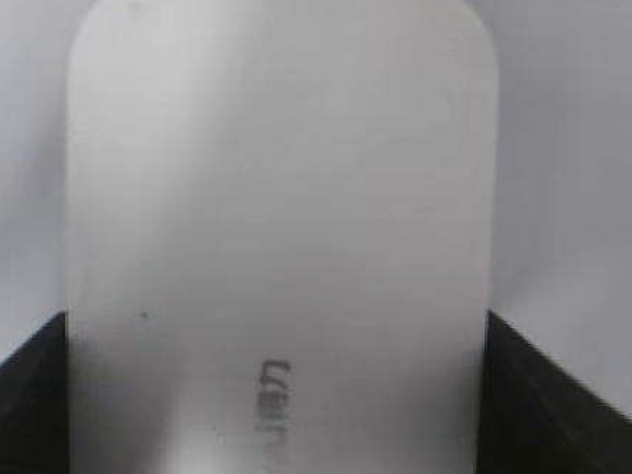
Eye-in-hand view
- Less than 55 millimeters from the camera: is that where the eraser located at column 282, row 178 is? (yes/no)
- no
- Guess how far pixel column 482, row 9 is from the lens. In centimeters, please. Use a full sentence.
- Pixel column 482, row 9 lies at roughly 13.0 centimeters from the camera.
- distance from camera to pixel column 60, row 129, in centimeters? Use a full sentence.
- From where the picture was taken, pixel column 60, row 129 is about 12.9 centimeters away.
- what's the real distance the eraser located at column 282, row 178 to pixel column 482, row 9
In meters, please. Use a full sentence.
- The distance from the eraser located at column 282, row 178 to pixel column 482, row 9 is 0.057 meters.
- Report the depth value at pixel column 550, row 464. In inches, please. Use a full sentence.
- Looking through the camera, pixel column 550, row 464 is about 3.4 inches away.
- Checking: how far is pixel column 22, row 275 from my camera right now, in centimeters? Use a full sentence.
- Pixel column 22, row 275 has a depth from the camera of 13.4 centimeters.
